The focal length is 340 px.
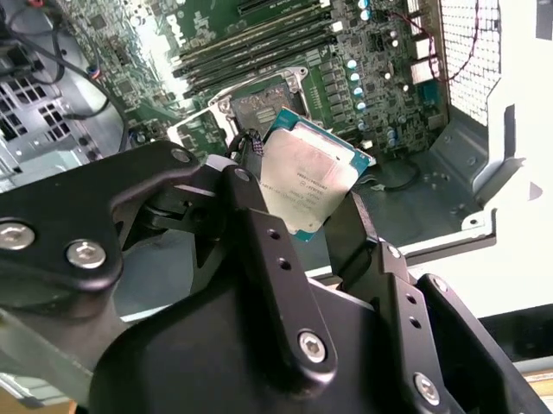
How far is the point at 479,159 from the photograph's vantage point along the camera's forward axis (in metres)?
0.242

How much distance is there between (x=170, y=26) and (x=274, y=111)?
0.400ft

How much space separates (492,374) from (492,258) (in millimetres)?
211

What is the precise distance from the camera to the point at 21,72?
0.320 metres

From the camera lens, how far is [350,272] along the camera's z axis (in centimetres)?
13.3

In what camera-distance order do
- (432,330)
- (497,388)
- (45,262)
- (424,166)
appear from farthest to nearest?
(424,166) → (432,330) → (497,388) → (45,262)

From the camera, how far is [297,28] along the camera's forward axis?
0.998 feet

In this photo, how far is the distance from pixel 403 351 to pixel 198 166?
0.256ft

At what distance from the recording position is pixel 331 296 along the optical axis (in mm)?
91

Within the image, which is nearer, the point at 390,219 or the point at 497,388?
the point at 497,388

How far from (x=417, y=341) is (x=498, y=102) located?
18.4 centimetres

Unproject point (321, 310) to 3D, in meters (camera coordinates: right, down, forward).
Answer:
(0.012, 0.026, 0.085)

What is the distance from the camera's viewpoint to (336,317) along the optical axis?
8.5 centimetres

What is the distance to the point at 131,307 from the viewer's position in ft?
0.979

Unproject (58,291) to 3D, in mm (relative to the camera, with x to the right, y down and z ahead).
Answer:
(-37, 15, 58)

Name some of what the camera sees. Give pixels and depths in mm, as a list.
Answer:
- cpu [310,177]: 152 mm

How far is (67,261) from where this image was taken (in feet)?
0.199

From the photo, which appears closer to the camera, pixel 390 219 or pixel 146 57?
pixel 390 219
